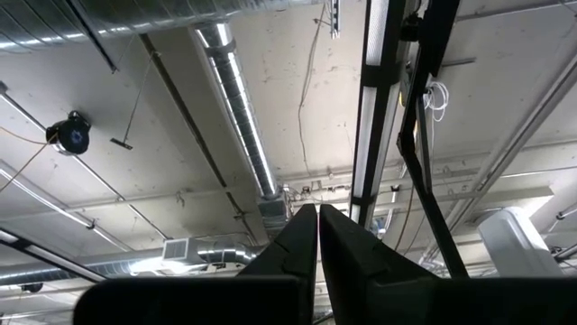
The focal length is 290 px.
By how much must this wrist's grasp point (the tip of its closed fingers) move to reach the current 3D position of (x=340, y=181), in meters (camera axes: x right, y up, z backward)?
(0.437, -0.123, -2.546)

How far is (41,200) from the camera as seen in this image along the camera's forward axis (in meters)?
2.471

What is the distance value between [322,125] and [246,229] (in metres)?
1.582

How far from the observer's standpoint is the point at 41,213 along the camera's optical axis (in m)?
2.611

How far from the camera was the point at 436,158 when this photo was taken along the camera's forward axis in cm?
255.8

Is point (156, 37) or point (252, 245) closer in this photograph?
point (156, 37)

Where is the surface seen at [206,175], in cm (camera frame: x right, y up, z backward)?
(-71.2, -8.6, -247.2)

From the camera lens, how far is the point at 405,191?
2.797 m

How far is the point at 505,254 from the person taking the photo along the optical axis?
3.208 metres

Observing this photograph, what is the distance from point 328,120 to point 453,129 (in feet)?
3.389

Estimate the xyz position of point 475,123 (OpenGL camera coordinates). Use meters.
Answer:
(1.449, 0.331, -2.274)

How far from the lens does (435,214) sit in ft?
2.713

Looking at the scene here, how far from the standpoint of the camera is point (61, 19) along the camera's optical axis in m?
1.172

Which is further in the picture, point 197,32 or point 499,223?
point 499,223

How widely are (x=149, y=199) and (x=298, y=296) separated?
2922 mm

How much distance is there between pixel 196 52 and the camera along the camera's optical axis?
5.457 ft

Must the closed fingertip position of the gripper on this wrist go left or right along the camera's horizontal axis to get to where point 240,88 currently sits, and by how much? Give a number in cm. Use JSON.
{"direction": "left", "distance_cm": 30.3}

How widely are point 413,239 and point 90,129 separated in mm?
3396

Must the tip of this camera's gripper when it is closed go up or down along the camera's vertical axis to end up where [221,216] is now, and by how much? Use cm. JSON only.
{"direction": "down", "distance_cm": 49.1}

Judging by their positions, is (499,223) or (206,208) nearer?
(206,208)

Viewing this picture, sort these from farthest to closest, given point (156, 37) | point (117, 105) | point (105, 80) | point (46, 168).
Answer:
point (46, 168)
point (117, 105)
point (105, 80)
point (156, 37)

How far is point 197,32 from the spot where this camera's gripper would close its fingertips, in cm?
152.5

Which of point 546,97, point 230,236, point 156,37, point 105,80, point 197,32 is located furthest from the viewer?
point 230,236

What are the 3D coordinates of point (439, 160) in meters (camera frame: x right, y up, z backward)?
(1.317, 0.045, -2.579)

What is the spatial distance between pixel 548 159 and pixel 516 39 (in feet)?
4.818

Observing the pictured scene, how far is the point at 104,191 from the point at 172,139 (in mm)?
930

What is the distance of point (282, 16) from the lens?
5.126 feet
